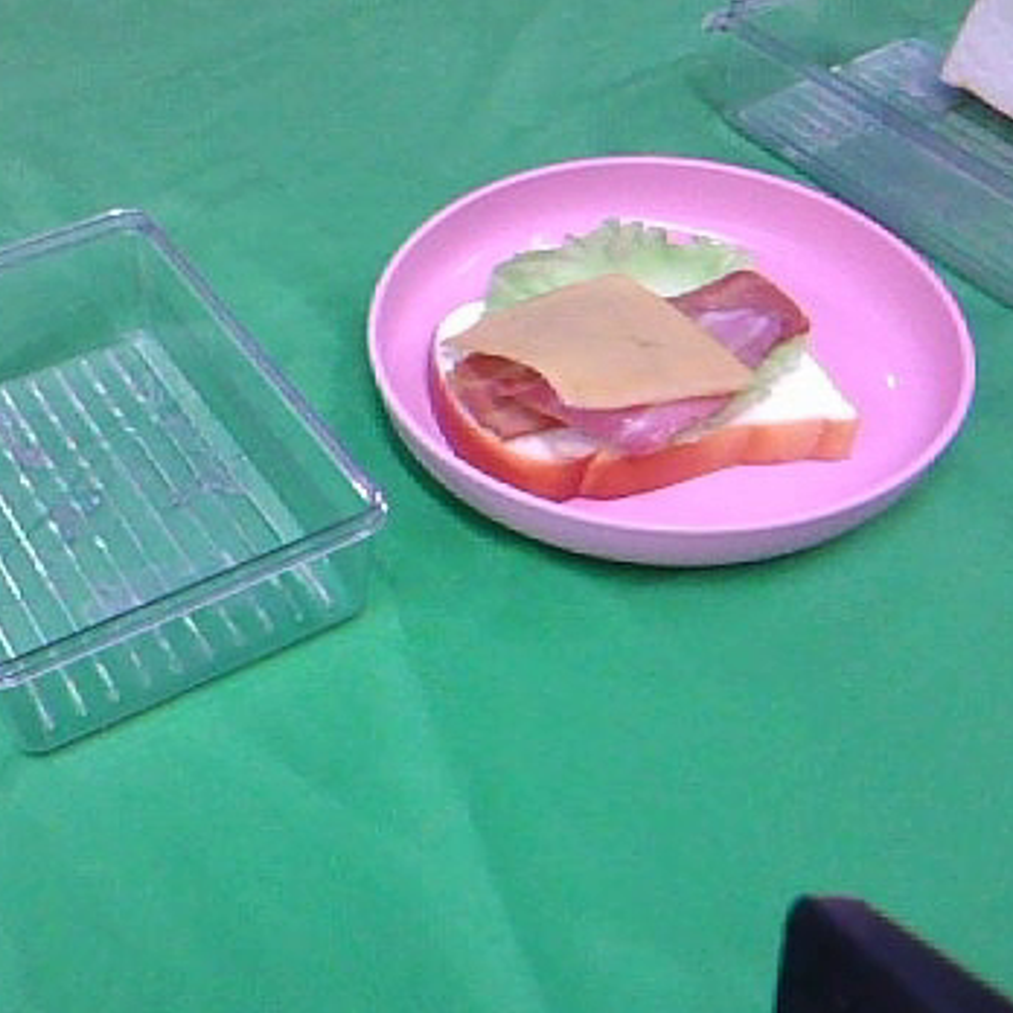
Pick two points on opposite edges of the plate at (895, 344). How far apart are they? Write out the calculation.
Actual size ≈ 20.8 cm
Edges: (371, 360), (973, 360)
Size in pixels = 973 - 371 = 602 px
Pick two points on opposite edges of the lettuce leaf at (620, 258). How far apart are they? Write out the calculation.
Actual size ≈ 9.2 cm
Edges: (496, 268), (736, 249)
Size in pixels = √((736 - 496)² + (268 - 249)²) = 241 px
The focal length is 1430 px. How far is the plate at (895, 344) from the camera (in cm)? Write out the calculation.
Depth = focal length × actual size / size in pixels = 1430 × 20.8 / 602 = 49.4 cm
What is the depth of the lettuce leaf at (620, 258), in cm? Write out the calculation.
Depth = focal length × actual size / size in pixels = 1430 × 9.2 / 241 = 54.6 cm
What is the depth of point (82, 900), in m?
0.404
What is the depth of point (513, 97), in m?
0.678
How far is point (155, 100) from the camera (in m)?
0.688
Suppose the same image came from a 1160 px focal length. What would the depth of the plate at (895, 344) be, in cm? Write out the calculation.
Depth = focal length × actual size / size in pixels = 1160 × 20.8 / 602 = 40.1 cm
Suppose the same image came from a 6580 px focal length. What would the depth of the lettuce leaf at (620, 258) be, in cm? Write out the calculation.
Depth = focal length × actual size / size in pixels = 6580 × 9.2 / 241 = 251.2 cm
